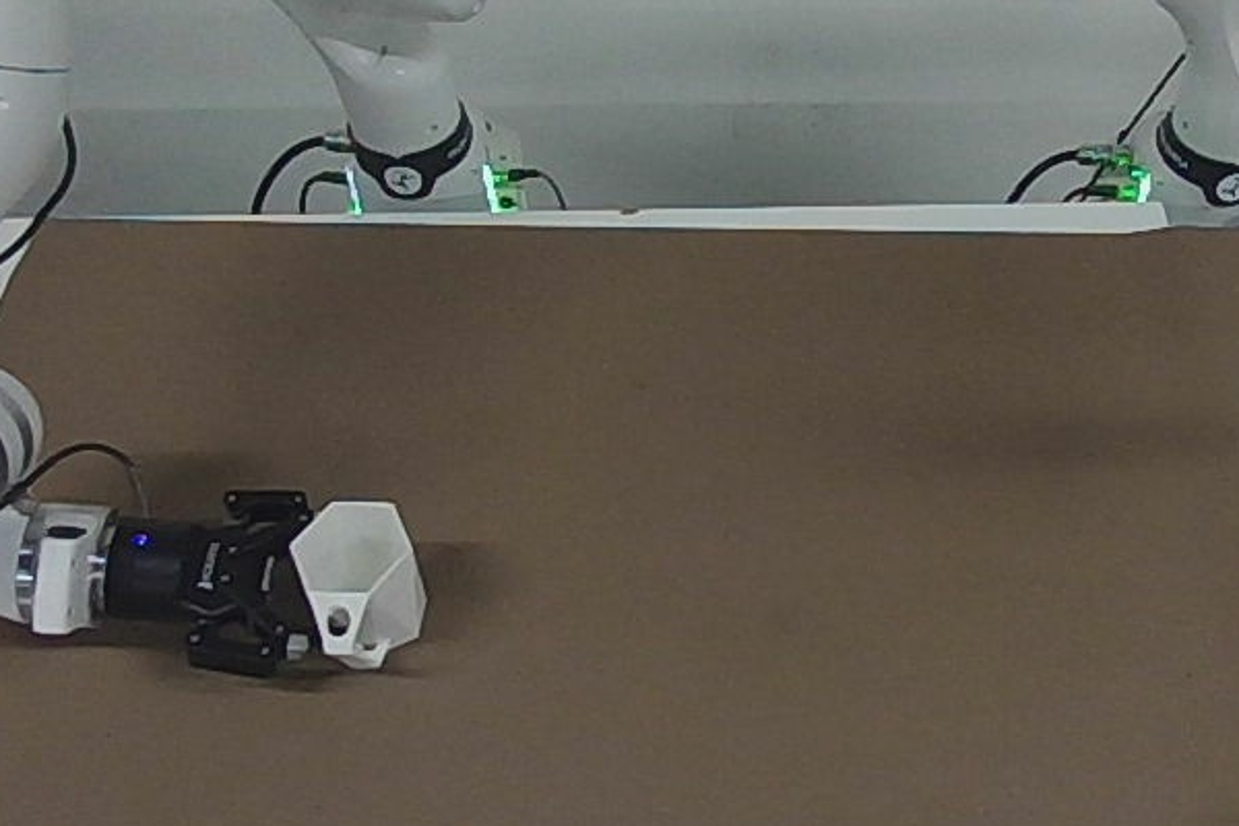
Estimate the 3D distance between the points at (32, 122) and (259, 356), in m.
0.39
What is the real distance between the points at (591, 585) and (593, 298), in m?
0.31
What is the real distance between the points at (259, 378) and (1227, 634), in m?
0.85
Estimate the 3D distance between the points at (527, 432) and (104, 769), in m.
0.41
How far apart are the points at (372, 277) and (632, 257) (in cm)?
24.6
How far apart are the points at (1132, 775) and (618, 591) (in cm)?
41.5
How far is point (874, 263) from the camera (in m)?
1.22
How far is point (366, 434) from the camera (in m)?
1.09
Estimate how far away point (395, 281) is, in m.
1.20
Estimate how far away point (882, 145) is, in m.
1.95
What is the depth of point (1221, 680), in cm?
96.8
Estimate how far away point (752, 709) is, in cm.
94.8
